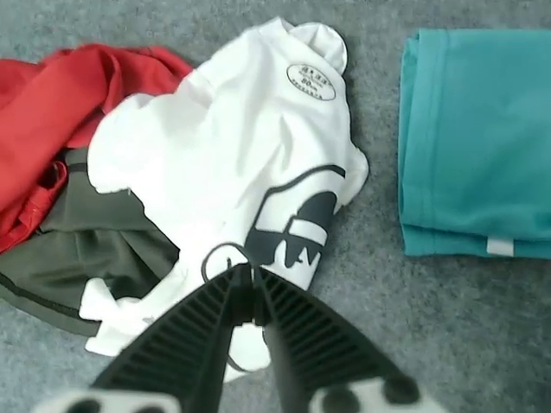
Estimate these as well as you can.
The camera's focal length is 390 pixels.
point (528, 349) depth from viewpoint	0.229m
deeper of point (312, 339) and the white shirt at (232, 147)	the white shirt at (232, 147)
point (261, 222) distance from lens	0.210m
